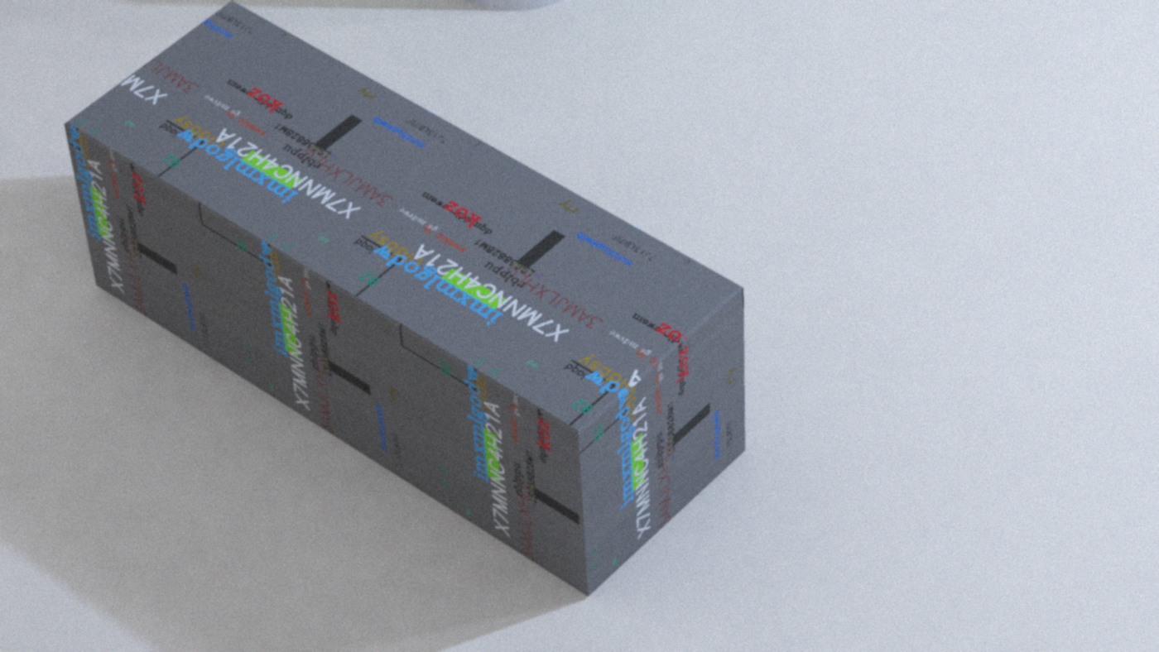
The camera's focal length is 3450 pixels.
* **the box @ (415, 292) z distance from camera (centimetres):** 100
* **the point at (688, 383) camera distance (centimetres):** 100
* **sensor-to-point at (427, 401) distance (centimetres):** 101
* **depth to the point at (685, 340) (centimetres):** 99
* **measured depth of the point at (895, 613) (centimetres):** 100
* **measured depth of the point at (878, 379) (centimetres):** 107
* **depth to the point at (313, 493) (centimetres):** 105
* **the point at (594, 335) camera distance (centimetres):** 99
